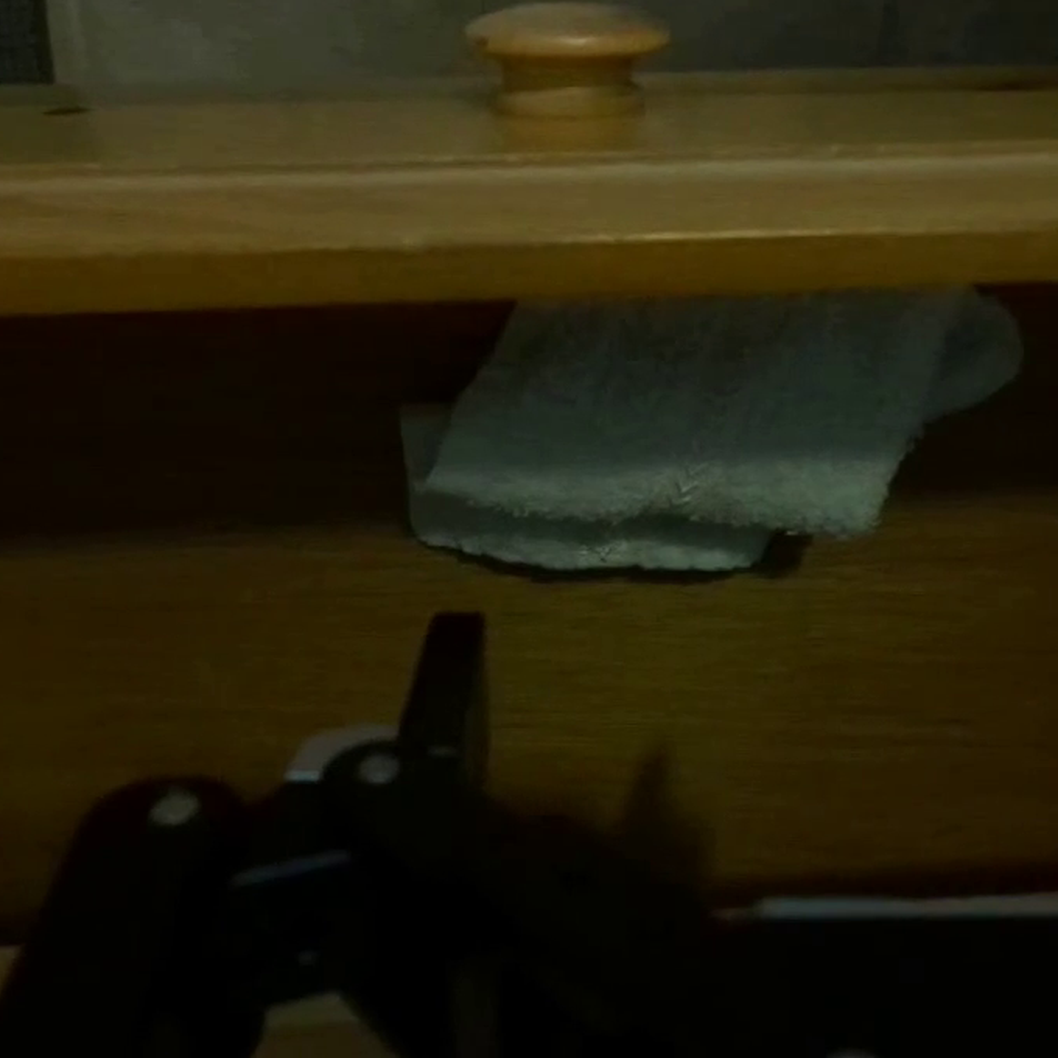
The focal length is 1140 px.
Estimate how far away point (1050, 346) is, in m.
0.350
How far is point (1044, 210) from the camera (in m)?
0.204
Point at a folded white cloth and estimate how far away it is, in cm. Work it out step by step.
Pixel: (686, 419)
Edge pixels: (403, 447), (928, 425)
Apparent size = sqrt((928 - 403)^2 + (447 - 425)^2) = 525 px
Real size: about 15.0 cm
Depth = focal length * real size / apparent size = 1140 * 15.0 / 525 = 32.6 cm
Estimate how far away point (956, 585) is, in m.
0.392
